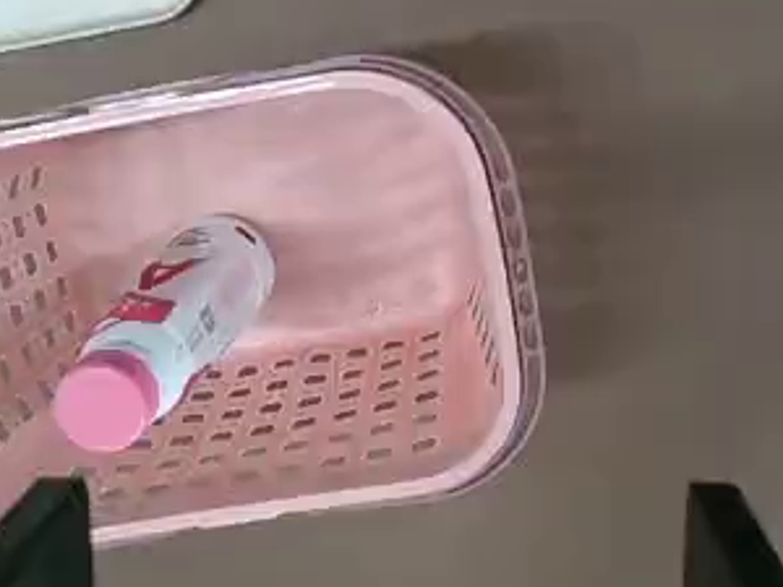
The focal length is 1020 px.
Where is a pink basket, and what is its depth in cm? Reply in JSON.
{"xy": [353, 220], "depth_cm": 59.9}
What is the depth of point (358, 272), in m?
0.605
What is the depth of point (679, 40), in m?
0.576
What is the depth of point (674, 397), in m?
0.619
